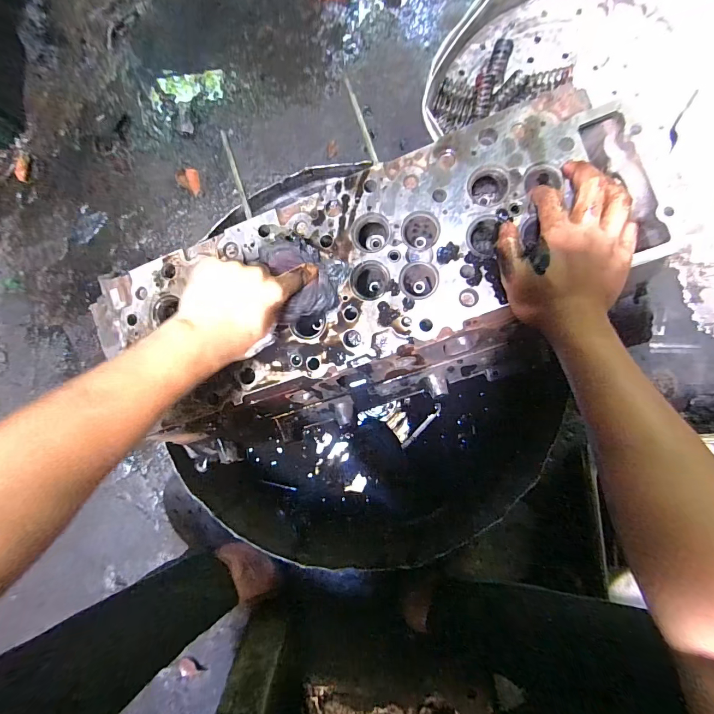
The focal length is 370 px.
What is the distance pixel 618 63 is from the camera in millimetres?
620

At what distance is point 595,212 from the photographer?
315 millimetres

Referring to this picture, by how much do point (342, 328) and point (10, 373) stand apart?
0.842m

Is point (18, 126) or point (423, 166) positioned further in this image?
point (18, 126)

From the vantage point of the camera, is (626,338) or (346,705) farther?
(346,705)

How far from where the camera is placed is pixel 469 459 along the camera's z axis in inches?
24.39

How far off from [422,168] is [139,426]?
13.86 inches

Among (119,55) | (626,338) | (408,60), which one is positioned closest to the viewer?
(626,338)

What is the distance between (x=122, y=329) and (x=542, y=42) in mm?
834

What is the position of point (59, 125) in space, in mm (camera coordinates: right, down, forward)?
(-652, -507, 805)

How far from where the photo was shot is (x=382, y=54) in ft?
2.316

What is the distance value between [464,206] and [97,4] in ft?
3.300

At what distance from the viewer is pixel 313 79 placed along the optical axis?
730 mm

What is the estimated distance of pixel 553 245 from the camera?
32.1cm

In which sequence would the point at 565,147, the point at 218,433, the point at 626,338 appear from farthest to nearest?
1. the point at 218,433
2. the point at 626,338
3. the point at 565,147

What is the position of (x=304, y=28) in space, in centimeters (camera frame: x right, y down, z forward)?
(-10.6, -65.8, 73.6)

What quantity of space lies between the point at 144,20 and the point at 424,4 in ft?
1.931

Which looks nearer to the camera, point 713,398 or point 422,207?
point 422,207

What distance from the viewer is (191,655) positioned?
716 mm

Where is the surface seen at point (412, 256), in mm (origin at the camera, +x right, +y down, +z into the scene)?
(58, -105, 384)

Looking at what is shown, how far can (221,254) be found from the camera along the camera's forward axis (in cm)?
42.2

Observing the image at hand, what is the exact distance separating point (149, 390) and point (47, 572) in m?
0.870

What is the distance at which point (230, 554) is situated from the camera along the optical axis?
0.610m
